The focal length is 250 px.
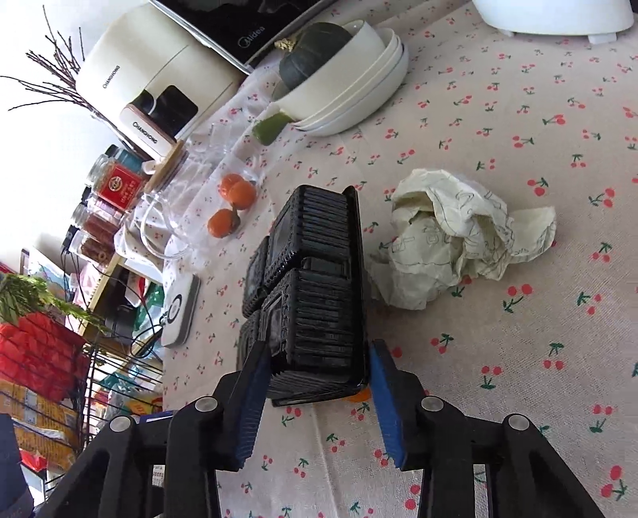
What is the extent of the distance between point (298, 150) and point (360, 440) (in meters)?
0.324

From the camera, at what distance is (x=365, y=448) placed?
129 millimetres

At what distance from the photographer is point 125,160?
0.549m

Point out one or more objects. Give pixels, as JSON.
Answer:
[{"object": "crumpled cream paper", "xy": [459, 235]}, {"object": "small orange scrap", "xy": [359, 397]}]

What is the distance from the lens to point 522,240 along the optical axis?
0.361 feet

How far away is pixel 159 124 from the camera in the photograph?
0.391 meters

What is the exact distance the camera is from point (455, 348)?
0.414 ft

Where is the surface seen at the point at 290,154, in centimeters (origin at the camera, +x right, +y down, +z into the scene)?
(-3.9, -14.7, 35.4)

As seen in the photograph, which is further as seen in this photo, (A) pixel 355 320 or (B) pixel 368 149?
(B) pixel 368 149

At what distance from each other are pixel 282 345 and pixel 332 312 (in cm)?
2.5

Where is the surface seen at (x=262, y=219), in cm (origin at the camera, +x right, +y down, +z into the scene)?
(-6.6, -5.4, 32.2)

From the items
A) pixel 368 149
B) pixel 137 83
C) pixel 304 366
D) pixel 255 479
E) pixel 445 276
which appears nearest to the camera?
pixel 304 366

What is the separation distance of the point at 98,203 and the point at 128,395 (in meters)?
0.459

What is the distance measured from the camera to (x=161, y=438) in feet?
0.205

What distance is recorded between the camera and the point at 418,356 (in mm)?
138

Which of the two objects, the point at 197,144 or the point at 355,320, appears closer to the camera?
the point at 355,320

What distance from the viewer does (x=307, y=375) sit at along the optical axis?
0.105 metres

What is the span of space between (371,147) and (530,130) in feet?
0.479
